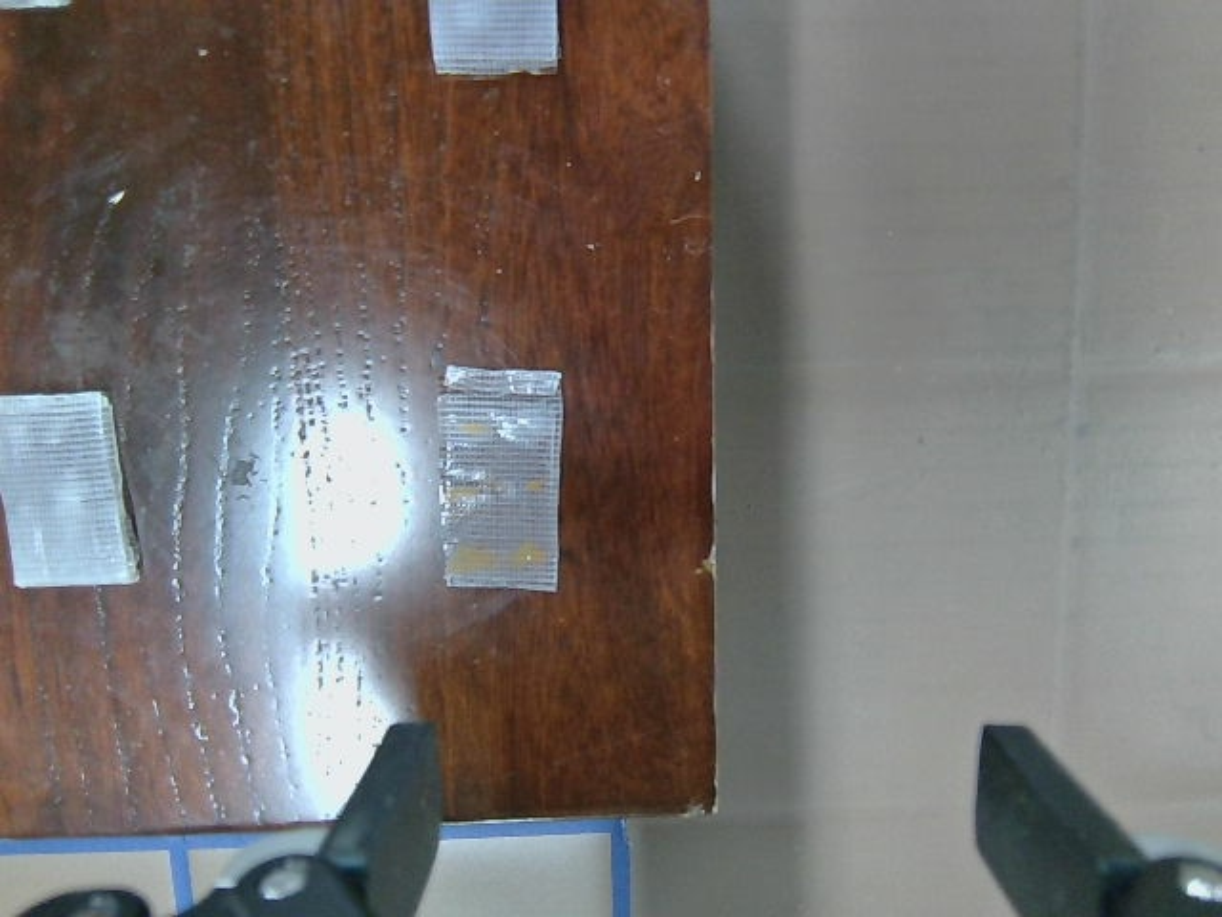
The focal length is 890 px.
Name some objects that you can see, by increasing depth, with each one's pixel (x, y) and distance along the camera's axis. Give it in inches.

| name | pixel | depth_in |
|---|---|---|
| silver tape piece | [468, 37] | 8.7 |
| brown wooden board | [270, 232] | 9.0 |
| silver tape piece | [501, 430] | 9.3 |
| silver tape piece | [67, 520] | 9.3 |

